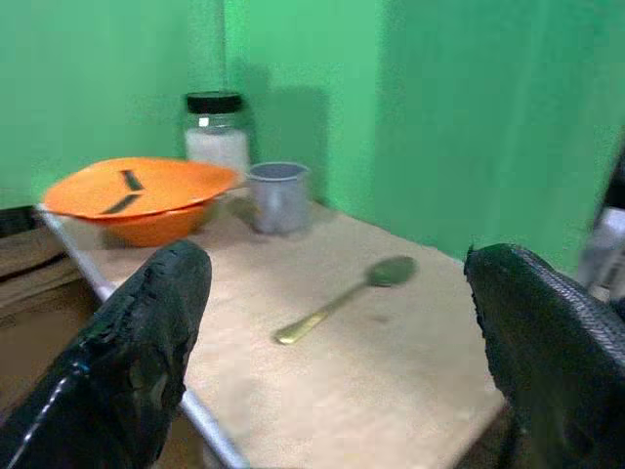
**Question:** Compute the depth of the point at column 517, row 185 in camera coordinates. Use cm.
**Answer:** 37.2 centimeters.

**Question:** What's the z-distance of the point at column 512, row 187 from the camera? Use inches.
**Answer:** 14.8 inches.

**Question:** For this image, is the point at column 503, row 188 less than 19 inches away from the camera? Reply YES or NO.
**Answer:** YES.

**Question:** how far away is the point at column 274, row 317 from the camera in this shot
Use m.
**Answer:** 0.350 meters.

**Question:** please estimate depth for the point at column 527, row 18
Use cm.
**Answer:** 33.0 centimeters.

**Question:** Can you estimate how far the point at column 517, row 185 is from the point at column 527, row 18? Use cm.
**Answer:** 14.2 centimeters.

